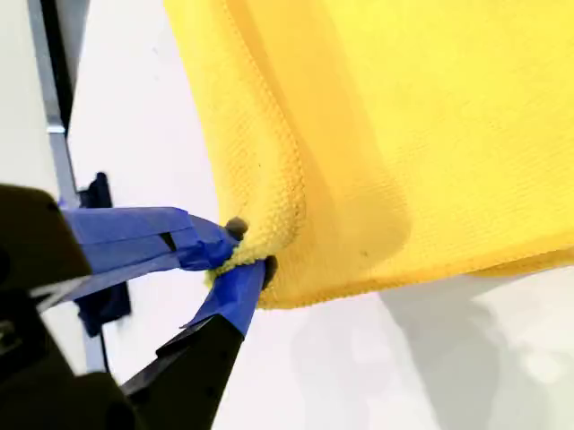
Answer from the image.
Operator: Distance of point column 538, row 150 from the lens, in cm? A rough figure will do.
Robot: It's 13 cm away.
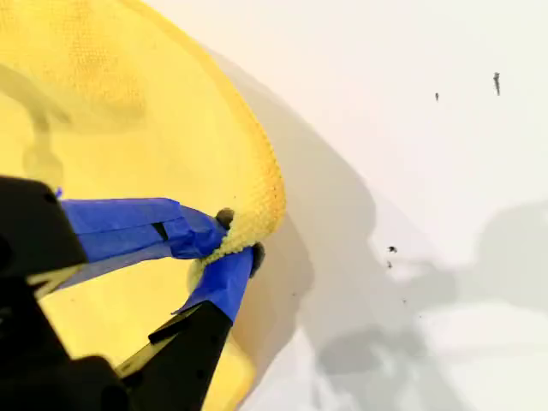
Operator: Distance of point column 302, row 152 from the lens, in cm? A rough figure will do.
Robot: It's 20 cm away.
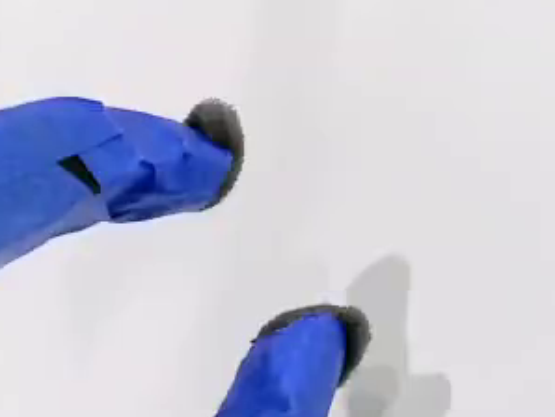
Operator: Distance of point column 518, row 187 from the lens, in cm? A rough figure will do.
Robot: It's 16 cm away.
